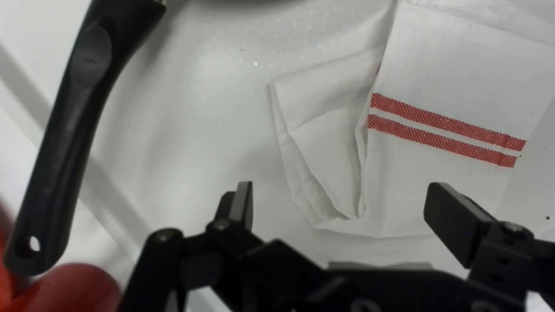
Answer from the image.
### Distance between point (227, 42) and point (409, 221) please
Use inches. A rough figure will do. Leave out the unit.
8

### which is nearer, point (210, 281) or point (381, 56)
point (210, 281)

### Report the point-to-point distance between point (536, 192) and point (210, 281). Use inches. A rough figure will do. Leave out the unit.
12

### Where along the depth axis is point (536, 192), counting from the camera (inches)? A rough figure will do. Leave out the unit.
11

